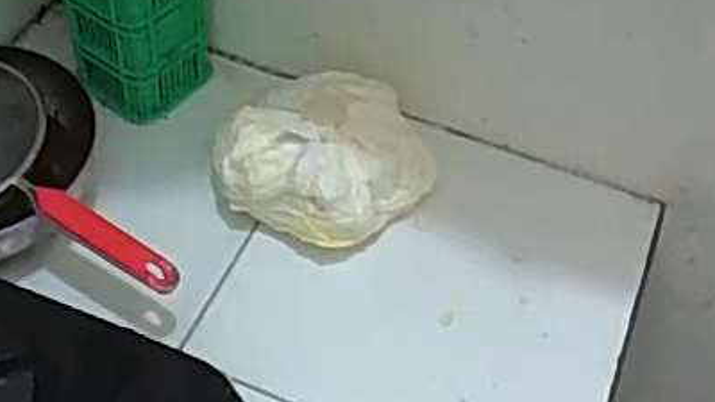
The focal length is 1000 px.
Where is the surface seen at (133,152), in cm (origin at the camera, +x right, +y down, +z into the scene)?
(-19.9, -4.3, 87.8)

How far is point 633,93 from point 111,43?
0.440m

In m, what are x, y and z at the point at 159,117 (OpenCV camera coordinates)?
(-0.180, -0.076, 0.901)

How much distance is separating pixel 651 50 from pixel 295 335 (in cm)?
35.4

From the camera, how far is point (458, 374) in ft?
2.456

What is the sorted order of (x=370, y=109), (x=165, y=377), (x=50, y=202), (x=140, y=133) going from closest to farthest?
1. (x=165, y=377)
2. (x=50, y=202)
3. (x=370, y=109)
4. (x=140, y=133)

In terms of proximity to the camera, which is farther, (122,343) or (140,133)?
(140,133)

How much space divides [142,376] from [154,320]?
0.578ft

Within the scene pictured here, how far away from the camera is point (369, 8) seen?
83.7 centimetres

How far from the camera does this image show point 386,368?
0.749 m

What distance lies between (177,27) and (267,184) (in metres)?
0.180

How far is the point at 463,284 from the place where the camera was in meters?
0.793

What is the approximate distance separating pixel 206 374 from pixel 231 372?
0.437ft

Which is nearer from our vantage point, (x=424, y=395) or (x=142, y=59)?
(x=424, y=395)

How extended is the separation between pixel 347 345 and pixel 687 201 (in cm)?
32.0

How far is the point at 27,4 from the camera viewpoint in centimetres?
97.9

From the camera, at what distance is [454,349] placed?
76.5 cm

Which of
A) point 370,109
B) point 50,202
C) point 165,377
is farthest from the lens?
point 370,109

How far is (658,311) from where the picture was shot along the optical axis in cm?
97.6

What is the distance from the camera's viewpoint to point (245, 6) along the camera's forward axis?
35.18 inches

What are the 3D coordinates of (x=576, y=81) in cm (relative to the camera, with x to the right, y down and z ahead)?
(18.0, -9.9, 82.5)

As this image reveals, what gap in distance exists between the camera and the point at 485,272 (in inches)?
31.41

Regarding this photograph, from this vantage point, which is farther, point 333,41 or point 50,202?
point 333,41
